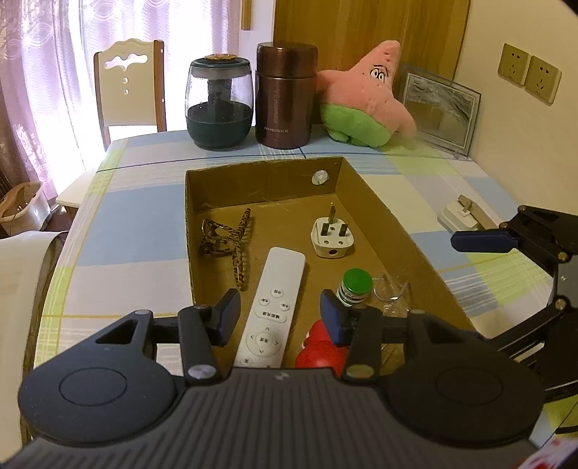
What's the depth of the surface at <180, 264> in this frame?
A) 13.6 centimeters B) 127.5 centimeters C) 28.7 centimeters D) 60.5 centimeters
C
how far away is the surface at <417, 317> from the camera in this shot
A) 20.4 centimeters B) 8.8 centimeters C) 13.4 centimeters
B
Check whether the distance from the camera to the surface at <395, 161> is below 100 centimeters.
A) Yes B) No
A
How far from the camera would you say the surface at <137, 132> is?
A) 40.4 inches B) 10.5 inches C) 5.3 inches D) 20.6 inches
A
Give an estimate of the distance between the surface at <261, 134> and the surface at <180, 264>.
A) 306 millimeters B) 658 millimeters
A
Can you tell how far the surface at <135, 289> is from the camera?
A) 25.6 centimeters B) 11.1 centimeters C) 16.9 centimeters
A
